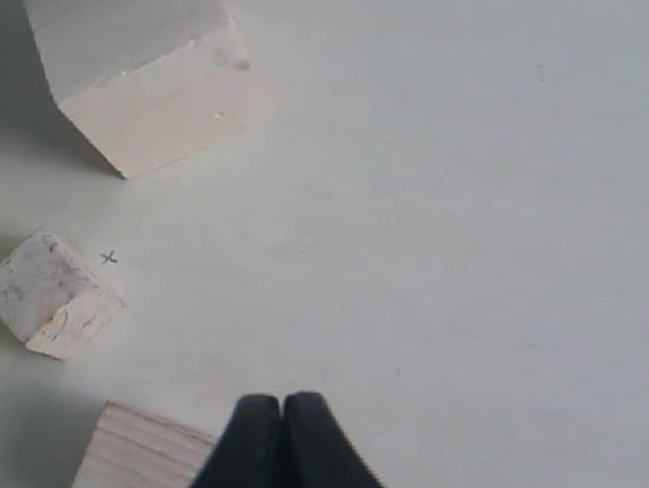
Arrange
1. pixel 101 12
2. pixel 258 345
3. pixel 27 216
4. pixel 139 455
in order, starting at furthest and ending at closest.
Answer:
pixel 27 216 → pixel 258 345 → pixel 101 12 → pixel 139 455

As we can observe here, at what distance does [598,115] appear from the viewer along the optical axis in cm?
34.8

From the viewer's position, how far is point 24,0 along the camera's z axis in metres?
0.309

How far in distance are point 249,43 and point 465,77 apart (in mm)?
112

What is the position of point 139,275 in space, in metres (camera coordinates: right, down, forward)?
(-0.090, 0.015, 0.355)

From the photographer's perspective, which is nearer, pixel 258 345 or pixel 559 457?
pixel 559 457

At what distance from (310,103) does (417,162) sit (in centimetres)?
6.2

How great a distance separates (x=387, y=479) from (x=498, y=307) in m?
0.087

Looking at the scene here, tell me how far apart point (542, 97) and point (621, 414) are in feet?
0.475

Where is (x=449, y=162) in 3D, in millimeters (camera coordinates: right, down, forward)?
(58, -38, 351)

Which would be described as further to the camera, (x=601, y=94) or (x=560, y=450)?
(x=601, y=94)

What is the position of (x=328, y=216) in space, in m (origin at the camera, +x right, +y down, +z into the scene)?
(0.002, -0.013, 0.351)

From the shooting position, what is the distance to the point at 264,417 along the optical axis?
0.105 m

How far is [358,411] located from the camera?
321 mm

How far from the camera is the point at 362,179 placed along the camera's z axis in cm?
35.5

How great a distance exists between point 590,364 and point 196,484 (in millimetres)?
259

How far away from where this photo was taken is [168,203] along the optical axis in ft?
1.197

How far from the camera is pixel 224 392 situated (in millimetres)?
332

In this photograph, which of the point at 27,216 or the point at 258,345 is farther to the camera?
the point at 27,216

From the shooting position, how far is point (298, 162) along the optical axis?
362mm

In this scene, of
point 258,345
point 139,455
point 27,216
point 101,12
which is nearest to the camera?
point 139,455

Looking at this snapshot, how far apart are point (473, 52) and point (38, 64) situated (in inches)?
9.12

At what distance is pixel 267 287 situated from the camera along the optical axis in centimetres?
34.4
